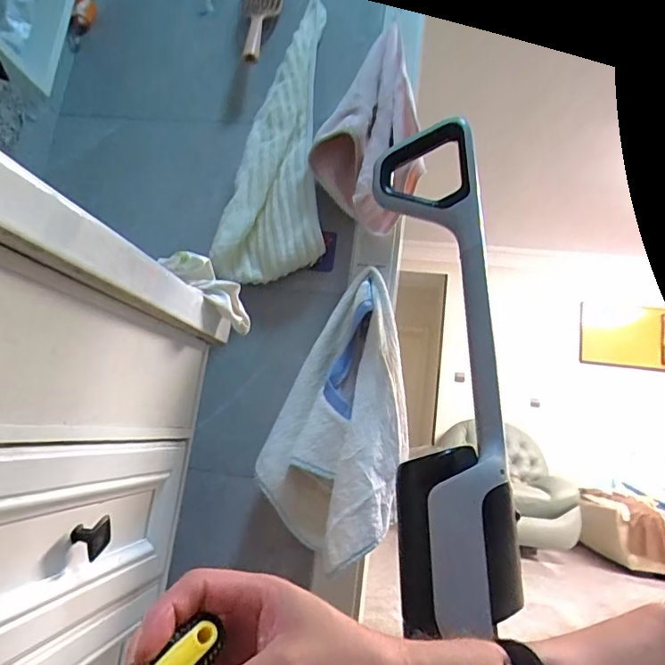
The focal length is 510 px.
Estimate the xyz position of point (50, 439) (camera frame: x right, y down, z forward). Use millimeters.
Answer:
(-204, 78, 369)

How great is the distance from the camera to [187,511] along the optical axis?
0.752 metres

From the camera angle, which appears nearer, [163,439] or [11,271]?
[11,271]

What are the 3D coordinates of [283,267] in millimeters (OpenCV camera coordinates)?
(-78, -102, 803)

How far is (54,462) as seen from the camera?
37.5cm

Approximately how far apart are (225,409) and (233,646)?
54.9cm

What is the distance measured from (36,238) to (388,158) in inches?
19.09

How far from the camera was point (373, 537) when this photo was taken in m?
0.632

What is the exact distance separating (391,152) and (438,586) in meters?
0.535

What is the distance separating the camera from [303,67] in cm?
82.7

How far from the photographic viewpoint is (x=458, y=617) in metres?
0.503

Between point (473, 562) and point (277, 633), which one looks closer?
point (277, 633)

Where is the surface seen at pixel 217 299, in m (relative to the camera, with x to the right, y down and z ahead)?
(-0.127, -0.037, 0.568)

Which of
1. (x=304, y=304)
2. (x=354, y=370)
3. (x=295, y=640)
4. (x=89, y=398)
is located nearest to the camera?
(x=295, y=640)

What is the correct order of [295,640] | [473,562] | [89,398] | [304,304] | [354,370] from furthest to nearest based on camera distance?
[304,304] → [354,370] → [473,562] → [89,398] → [295,640]

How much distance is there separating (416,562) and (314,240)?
48.7cm

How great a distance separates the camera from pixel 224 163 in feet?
3.011

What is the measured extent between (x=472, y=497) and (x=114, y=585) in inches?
14.14

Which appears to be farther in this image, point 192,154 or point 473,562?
point 192,154

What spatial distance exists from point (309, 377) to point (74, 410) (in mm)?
374

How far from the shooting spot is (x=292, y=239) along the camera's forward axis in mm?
801

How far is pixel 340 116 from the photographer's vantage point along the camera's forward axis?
77.1 cm

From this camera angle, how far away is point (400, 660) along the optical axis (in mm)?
283
